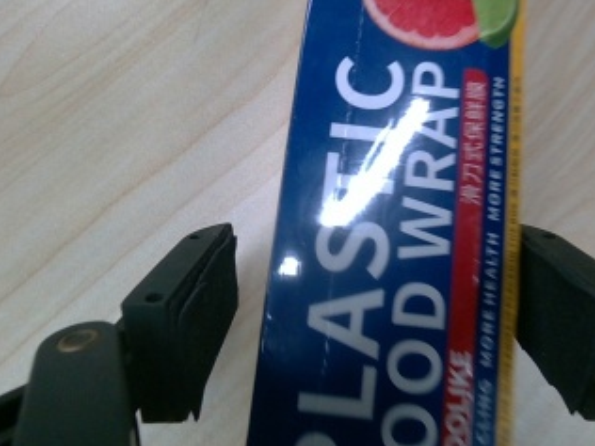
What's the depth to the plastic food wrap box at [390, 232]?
From the lens, the plastic food wrap box at [390, 232] is about 9.0 cm away.
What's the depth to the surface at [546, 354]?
From the lens, the surface at [546, 354] is about 7.5 cm away.
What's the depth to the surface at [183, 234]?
From the lens, the surface at [183, 234] is about 12.8 cm away.
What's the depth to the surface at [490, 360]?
From the lens, the surface at [490, 360] is about 8.4 cm away.
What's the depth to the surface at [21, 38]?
From the lens, the surface at [21, 38] is about 13.3 cm away.
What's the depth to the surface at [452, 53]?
From the lens, the surface at [452, 53] is about 9.7 cm away.
